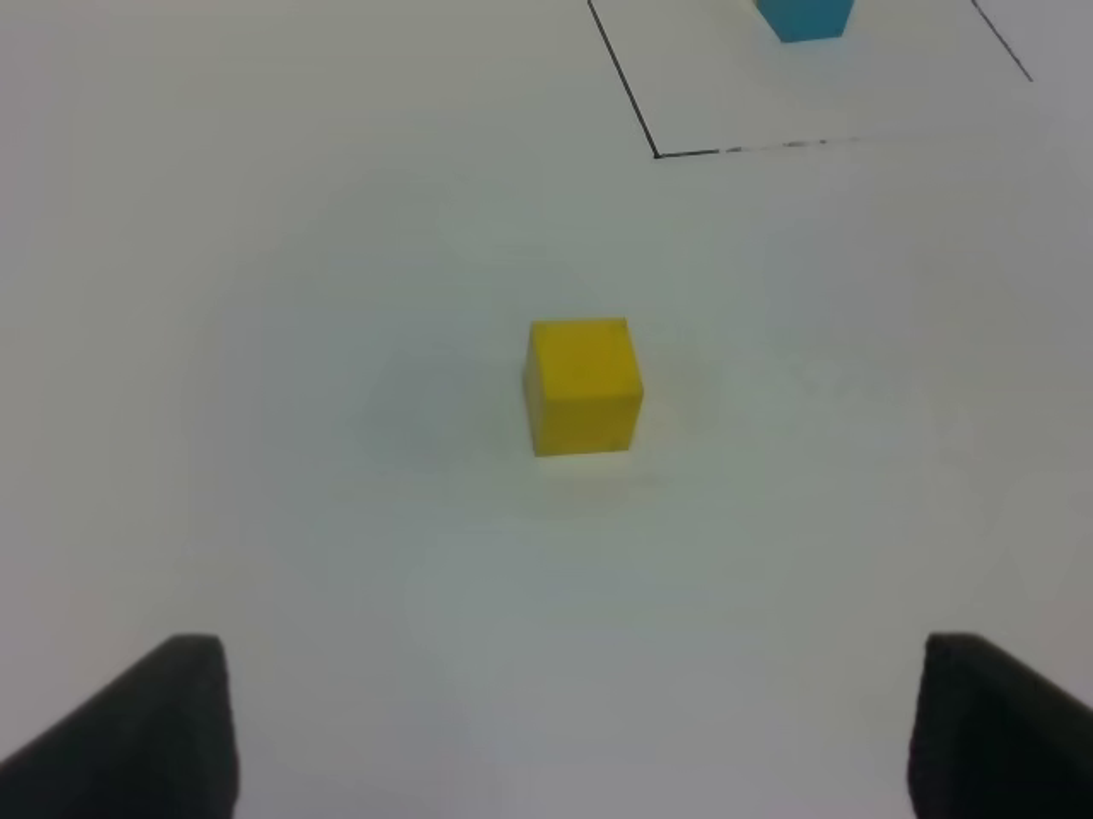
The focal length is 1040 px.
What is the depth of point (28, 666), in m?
0.341
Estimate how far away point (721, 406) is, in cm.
41.3
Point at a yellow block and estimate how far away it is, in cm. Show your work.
Location: (583, 386)
Edge pixels: (579, 320), (586, 455)
Size in the image = √((586 - 579)² + (455 - 320)²) = 135 px
Physical size ≈ 5.2 cm
Distance = focal length × physical size / size in the image = 1040 × 5.2 / 135 = 40.1 cm
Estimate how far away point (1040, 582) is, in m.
0.371
